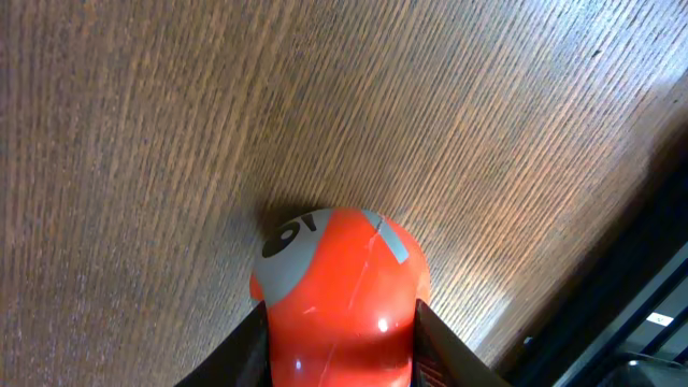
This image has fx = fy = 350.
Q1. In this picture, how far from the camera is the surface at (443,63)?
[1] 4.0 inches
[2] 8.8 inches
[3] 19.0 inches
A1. [1] 4.0 inches

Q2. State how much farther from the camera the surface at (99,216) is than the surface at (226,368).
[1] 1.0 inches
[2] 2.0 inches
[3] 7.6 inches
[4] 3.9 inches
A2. [2] 2.0 inches

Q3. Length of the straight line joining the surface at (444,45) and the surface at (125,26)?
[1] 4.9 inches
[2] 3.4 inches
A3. [2] 3.4 inches

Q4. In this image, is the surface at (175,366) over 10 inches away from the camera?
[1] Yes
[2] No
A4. [2] No

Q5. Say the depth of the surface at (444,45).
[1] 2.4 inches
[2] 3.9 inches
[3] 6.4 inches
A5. [2] 3.9 inches

